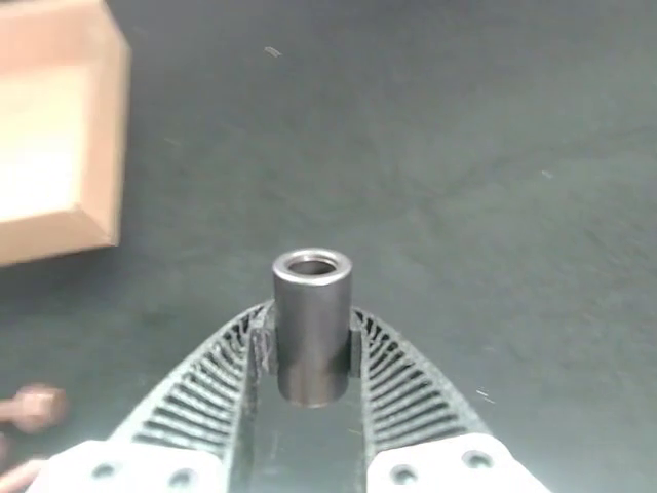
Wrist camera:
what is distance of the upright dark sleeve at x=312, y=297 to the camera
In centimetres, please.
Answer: 11.0 cm.
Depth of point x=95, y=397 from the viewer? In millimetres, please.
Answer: 225 mm.
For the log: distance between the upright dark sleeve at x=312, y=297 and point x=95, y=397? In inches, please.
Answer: 6.7 in.
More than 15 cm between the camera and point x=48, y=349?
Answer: Yes.
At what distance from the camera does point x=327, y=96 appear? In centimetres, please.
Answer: 29.1 cm.
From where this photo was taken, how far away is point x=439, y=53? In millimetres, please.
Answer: 296 mm.
